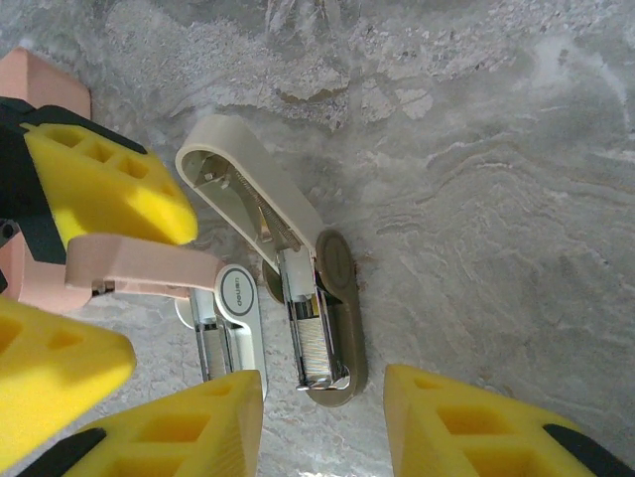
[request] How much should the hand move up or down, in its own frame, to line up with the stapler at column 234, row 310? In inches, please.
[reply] The gripper should go 1.0 inches down.
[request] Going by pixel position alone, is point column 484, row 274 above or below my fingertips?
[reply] In the picture, point column 484, row 274 is above the fingertips.
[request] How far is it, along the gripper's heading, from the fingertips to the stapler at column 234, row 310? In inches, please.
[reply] That'd be 2.7 inches.
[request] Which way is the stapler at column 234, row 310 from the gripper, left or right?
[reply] It's left for the stapler at column 234, row 310.
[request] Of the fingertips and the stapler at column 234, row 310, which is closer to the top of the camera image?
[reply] The stapler at column 234, row 310 is nearer the top of the camera image than the fingertips.
